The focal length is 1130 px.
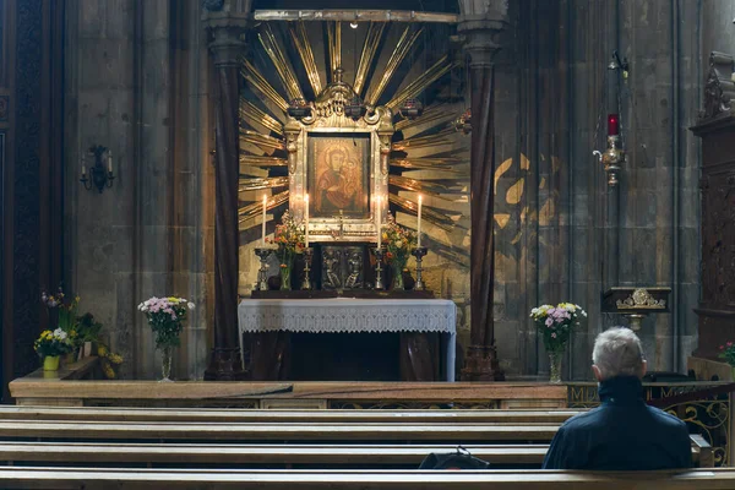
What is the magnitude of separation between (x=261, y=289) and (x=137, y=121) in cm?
242

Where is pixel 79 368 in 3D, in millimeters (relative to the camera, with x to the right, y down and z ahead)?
(-2815, 1201, 11039)

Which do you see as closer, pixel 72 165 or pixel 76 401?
pixel 76 401

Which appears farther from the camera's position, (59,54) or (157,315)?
(59,54)

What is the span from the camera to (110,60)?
12531 millimetres

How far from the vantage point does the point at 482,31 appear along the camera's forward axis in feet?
38.7

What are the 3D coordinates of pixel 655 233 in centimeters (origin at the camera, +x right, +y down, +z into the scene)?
(303, -12, 1190)

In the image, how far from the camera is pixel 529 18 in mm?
13742

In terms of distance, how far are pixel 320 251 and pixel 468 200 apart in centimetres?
210

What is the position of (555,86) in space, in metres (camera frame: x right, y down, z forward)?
(2.24, -1.89, 13.50)

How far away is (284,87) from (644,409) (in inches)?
389

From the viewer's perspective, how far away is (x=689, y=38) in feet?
38.6

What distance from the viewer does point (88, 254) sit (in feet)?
40.8

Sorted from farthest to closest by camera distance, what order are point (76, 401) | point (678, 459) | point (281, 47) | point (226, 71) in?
point (281, 47) > point (226, 71) > point (76, 401) > point (678, 459)

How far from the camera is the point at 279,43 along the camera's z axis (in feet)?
45.3

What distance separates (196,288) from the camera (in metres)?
13.2

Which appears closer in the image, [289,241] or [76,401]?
[76,401]

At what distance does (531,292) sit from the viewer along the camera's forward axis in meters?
13.6

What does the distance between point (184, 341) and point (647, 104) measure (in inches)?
230

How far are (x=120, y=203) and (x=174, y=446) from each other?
780 cm

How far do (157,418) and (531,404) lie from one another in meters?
3.93

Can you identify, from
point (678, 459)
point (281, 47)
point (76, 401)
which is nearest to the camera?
point (678, 459)

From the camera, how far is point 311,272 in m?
13.0
